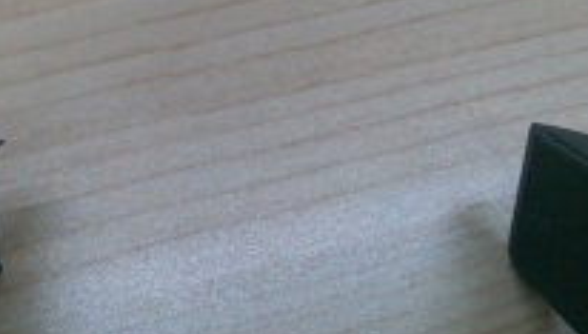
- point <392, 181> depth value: 11.5 centimeters
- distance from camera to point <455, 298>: 10.8 centimeters
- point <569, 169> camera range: 8.6 centimeters
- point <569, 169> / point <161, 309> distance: 6.2 centimeters
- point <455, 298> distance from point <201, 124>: 5.2 centimeters
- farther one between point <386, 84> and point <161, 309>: point <386, 84>
